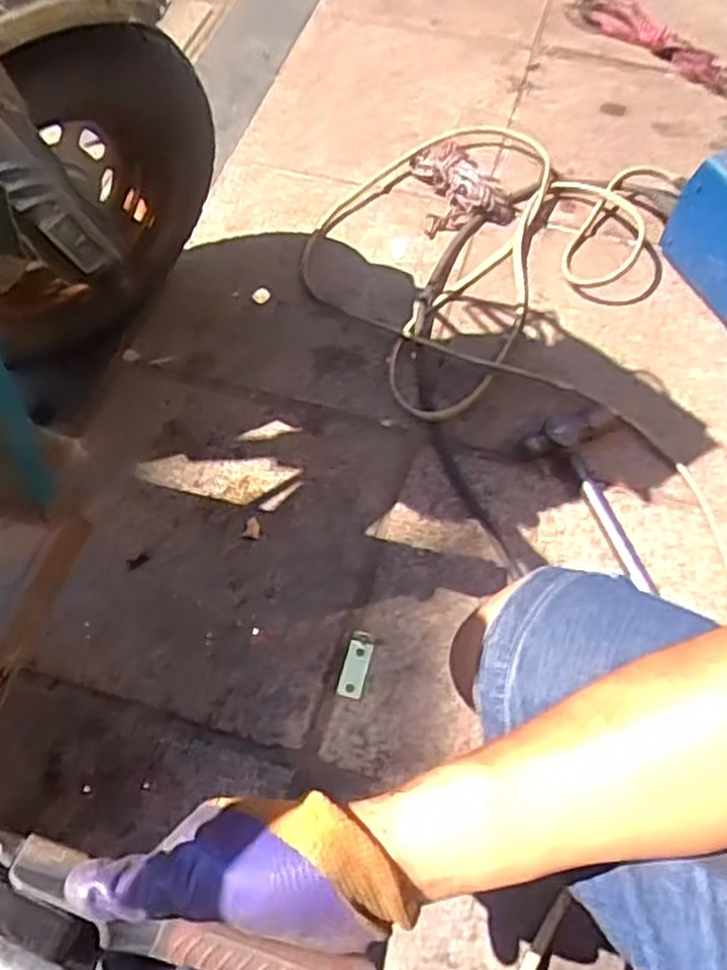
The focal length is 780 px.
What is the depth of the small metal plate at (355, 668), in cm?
83.3
